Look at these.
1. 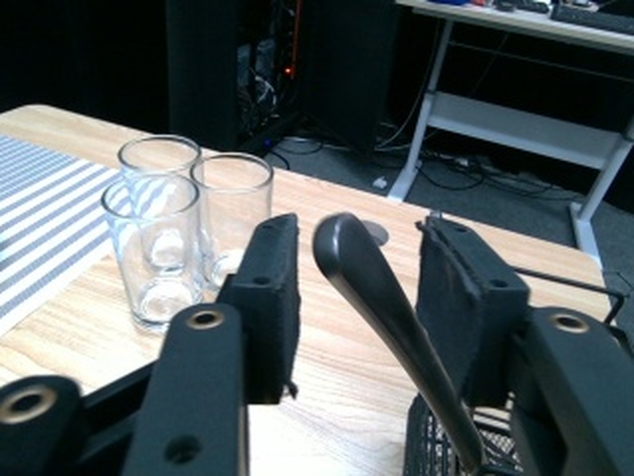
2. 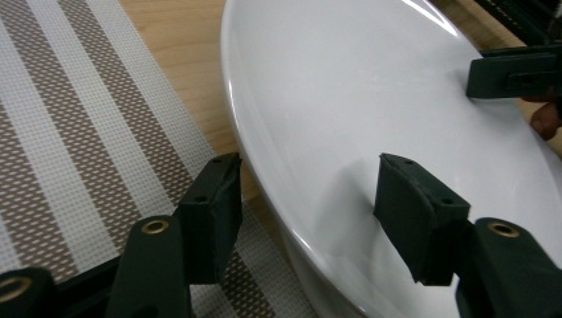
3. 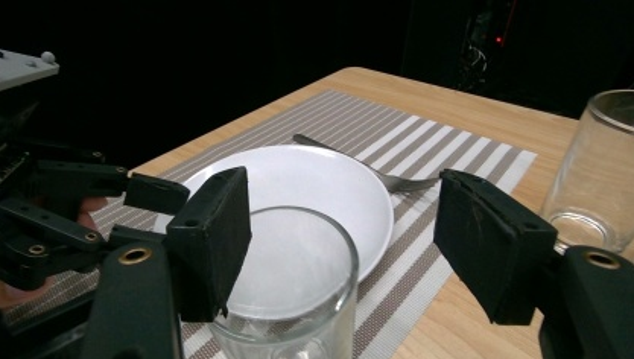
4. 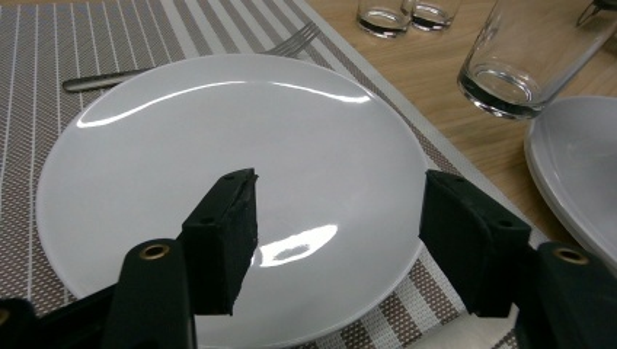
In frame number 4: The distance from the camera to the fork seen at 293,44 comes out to 11.4 in.
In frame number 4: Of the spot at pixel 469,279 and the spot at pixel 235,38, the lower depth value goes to the spot at pixel 469,279.
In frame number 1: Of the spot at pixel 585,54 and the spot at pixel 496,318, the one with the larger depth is the spot at pixel 585,54.
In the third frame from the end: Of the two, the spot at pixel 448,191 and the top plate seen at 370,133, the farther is the top plate seen at 370,133.
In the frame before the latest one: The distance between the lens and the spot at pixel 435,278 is 9.5 in.
